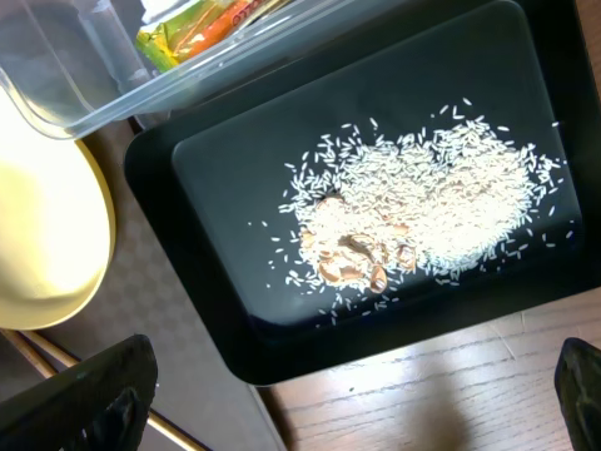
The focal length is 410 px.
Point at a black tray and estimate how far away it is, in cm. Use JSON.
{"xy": [495, 51], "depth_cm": 24.4}
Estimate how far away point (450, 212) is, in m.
0.273
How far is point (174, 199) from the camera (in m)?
0.282
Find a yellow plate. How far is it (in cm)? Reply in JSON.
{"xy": [33, 202], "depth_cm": 30.3}
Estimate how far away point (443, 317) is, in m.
0.284
